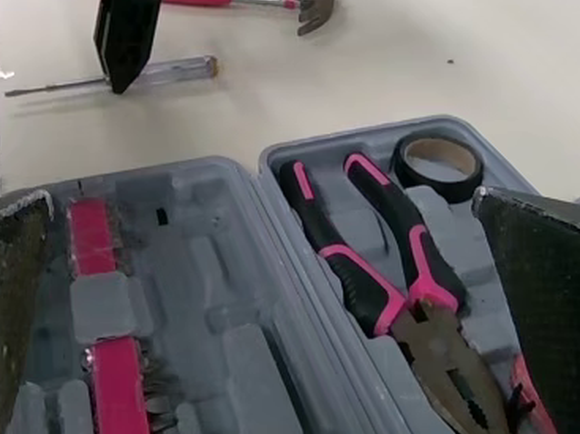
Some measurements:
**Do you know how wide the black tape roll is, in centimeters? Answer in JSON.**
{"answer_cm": 4.1}

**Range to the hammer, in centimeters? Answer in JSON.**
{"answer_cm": 43.7}

